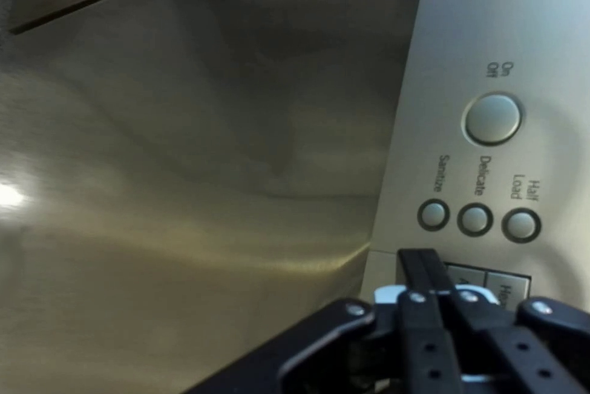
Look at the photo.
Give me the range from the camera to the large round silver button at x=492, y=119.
17.9 centimeters.
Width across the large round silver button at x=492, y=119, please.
2.1 centimeters.
